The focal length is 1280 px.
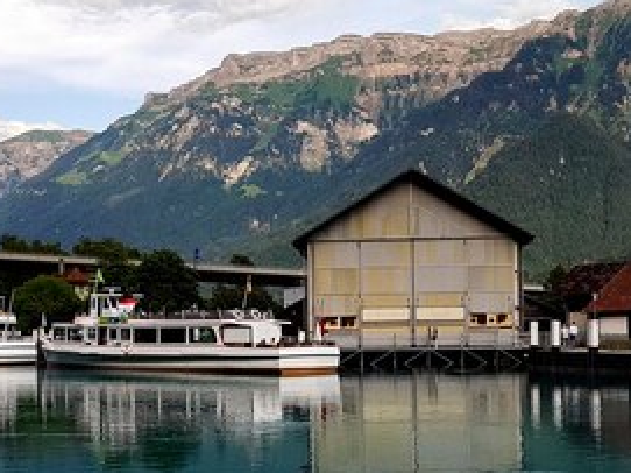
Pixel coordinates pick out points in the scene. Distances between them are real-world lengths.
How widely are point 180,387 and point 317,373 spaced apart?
1020 cm

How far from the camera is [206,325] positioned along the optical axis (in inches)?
3048

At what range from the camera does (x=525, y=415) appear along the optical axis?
4690 centimetres

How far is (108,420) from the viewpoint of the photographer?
46.8 metres

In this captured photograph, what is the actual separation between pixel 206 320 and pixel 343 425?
34.0m

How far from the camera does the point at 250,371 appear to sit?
7247 cm

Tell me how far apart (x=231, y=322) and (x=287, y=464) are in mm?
42820

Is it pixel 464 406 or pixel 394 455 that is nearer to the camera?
pixel 394 455

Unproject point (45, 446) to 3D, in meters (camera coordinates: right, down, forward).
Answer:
(-8.09, 6.28, 38.07)

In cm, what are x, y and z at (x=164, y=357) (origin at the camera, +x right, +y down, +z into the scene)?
(-912, 730, 7689)

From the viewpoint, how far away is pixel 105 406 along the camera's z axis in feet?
177

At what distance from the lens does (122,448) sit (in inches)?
1455

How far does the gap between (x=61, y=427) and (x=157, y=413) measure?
6203 millimetres

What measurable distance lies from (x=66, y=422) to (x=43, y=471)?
14505 millimetres

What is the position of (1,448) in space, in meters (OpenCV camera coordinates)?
(-9.30, 6.27, 37.57)

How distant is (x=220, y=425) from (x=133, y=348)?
3565 centimetres

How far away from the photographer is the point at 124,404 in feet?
181

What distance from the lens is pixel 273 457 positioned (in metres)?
34.3

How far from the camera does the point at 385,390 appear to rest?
6376cm
